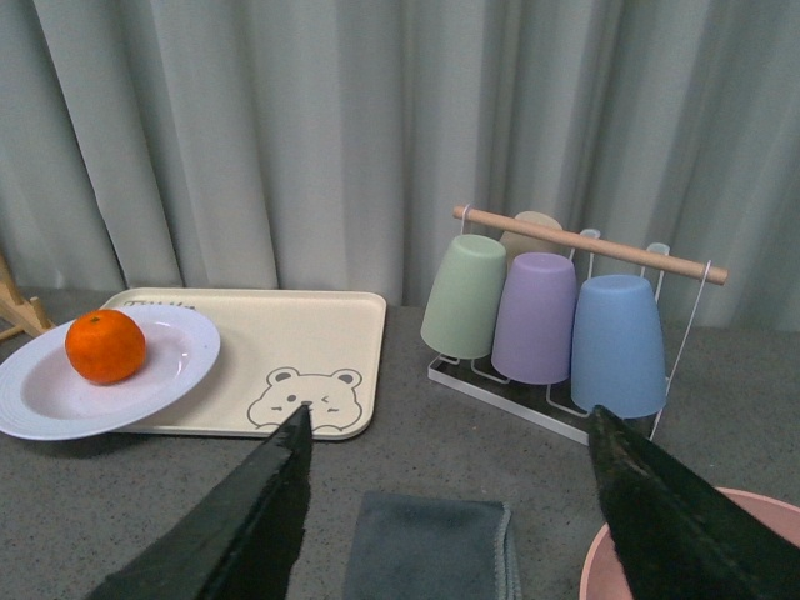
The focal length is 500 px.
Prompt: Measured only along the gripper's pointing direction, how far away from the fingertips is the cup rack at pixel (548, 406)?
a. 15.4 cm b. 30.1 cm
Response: b. 30.1 cm

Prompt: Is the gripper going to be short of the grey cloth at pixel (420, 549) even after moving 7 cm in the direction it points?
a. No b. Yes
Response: b. Yes

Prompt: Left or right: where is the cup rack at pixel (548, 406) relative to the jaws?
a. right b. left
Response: a. right

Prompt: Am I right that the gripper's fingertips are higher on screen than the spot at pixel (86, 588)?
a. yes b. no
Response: a. yes

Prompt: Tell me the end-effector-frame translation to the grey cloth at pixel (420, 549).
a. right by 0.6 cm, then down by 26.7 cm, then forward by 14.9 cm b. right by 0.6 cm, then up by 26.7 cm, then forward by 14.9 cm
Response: a. right by 0.6 cm, then down by 26.7 cm, then forward by 14.9 cm

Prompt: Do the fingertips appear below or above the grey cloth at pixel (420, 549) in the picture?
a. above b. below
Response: a. above

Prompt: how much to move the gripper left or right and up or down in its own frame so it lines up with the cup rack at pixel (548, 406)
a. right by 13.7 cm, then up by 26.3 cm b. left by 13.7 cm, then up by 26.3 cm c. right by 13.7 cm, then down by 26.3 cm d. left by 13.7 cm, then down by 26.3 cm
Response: c. right by 13.7 cm, then down by 26.3 cm

